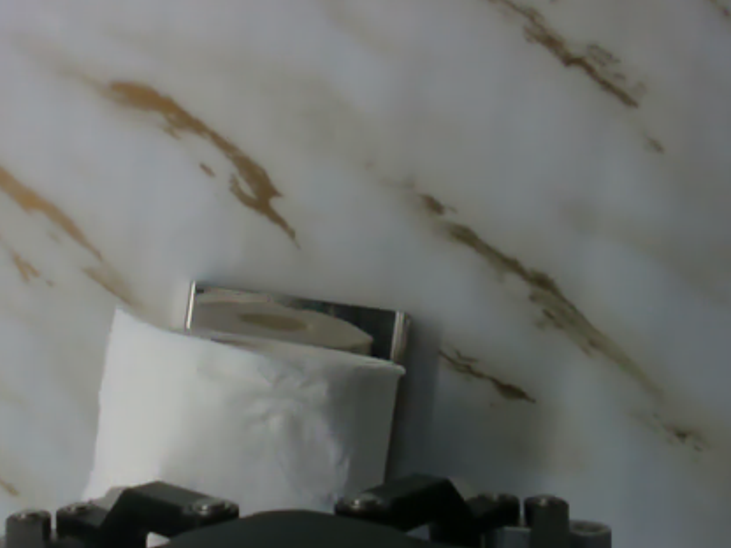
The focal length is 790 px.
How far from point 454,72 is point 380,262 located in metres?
0.09

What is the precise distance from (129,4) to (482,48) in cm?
15.9

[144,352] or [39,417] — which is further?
[39,417]

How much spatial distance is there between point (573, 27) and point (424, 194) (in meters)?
0.10

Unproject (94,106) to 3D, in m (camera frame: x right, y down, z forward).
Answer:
(-0.124, -0.077, 0.355)

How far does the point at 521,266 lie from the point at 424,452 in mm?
93

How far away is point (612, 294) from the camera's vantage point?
354mm

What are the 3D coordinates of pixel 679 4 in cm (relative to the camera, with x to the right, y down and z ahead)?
(13.2, -11.4, 34.8)

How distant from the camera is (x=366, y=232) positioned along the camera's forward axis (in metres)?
0.35

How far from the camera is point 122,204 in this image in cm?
35.6

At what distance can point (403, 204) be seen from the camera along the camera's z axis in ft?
1.16

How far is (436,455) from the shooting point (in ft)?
1.17

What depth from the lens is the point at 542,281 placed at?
1.161 ft

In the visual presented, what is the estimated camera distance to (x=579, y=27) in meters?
0.35

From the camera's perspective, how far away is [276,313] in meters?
0.35

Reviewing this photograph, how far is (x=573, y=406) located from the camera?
1.167ft

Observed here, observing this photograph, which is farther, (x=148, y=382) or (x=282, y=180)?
(x=282, y=180)

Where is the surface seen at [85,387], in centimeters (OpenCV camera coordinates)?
(-13.0, 5.3, 36.0)

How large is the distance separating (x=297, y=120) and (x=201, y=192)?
0.06 meters

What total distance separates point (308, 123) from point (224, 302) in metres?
0.09

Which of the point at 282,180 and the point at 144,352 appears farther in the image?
the point at 282,180
